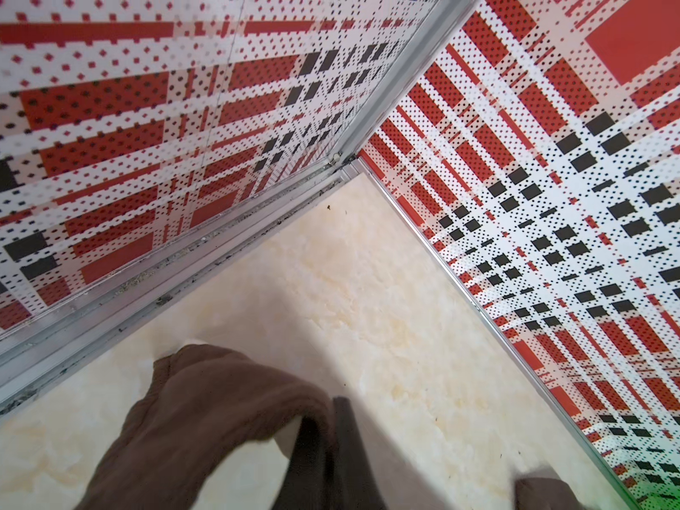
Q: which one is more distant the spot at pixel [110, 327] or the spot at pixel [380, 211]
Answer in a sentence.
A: Between the spot at pixel [110, 327] and the spot at pixel [380, 211], the greater distance from the camera belongs to the spot at pixel [380, 211].
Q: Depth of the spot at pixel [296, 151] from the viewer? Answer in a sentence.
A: The range from the camera to the spot at pixel [296, 151] is 41.6 centimeters.
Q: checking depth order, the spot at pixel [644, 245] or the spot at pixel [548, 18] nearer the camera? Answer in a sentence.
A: Of the spot at pixel [644, 245] and the spot at pixel [548, 18], the camera is closer to the spot at pixel [548, 18].
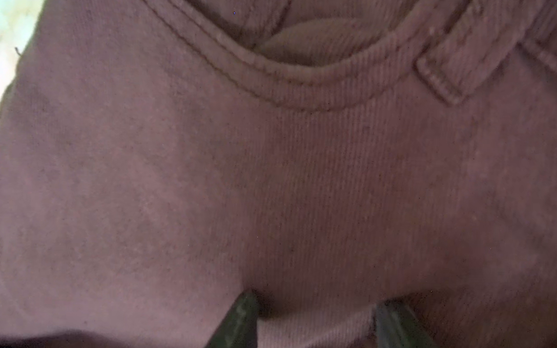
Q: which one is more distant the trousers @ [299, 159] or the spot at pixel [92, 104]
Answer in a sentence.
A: Between the trousers @ [299, 159] and the spot at pixel [92, 104], the greater distance from the camera belongs to the spot at pixel [92, 104].
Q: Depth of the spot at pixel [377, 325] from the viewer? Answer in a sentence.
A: The range from the camera to the spot at pixel [377, 325] is 9.1 centimeters.
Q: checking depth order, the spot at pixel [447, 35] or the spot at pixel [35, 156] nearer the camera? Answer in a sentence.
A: Of the spot at pixel [447, 35] and the spot at pixel [35, 156], the camera is closer to the spot at pixel [447, 35].
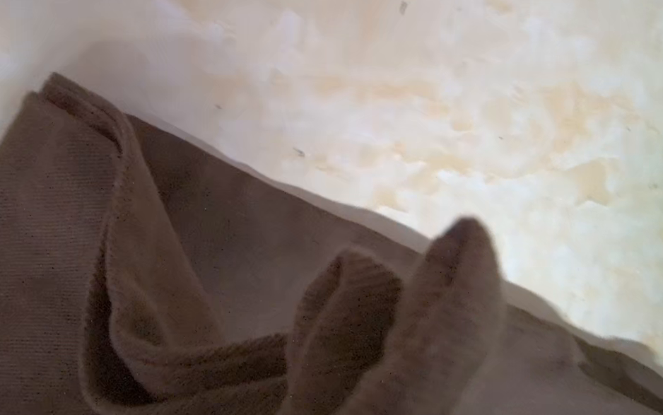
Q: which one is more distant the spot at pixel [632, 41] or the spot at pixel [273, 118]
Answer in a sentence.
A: Between the spot at pixel [632, 41] and the spot at pixel [273, 118], the greater distance from the camera belongs to the spot at pixel [632, 41].
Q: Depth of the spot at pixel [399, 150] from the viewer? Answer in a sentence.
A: The range from the camera to the spot at pixel [399, 150] is 27.3 centimeters.
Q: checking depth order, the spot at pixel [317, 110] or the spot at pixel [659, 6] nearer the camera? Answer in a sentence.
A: Of the spot at pixel [317, 110] and the spot at pixel [659, 6], the camera is closer to the spot at pixel [317, 110].
